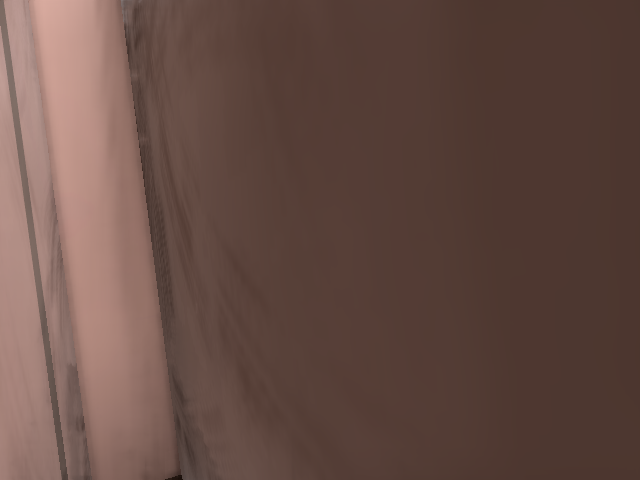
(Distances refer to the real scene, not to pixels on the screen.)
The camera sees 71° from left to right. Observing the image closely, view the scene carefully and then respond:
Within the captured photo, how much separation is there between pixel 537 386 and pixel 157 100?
1.892 ft

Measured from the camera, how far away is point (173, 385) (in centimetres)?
83.7

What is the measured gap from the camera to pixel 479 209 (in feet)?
0.325

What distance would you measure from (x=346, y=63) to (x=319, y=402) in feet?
0.458

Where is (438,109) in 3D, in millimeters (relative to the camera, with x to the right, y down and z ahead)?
(29, -31, 107)

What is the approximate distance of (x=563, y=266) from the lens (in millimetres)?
82

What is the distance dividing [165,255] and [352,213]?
23.71 inches

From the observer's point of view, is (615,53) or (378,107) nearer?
(615,53)

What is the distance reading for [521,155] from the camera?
0.288 ft

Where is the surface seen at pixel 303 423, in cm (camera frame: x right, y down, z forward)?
(-0.8, 9.0, 21.9)

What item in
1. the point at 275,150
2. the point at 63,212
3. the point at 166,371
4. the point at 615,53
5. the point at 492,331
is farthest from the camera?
the point at 166,371

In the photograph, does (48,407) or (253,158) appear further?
(48,407)

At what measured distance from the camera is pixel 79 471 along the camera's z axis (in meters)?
0.689

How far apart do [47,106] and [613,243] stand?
97.5 cm

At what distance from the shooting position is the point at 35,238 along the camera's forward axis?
0.562m

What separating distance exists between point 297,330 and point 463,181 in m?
0.130

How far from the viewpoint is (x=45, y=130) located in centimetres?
83.0

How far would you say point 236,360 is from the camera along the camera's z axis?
335 mm

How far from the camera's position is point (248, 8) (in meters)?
0.220

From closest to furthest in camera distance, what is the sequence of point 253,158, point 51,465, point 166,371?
point 253,158
point 51,465
point 166,371

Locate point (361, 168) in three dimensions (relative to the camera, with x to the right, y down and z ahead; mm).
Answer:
(13, -23, 142)

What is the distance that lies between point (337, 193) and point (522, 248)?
79 mm

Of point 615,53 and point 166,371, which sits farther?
point 166,371
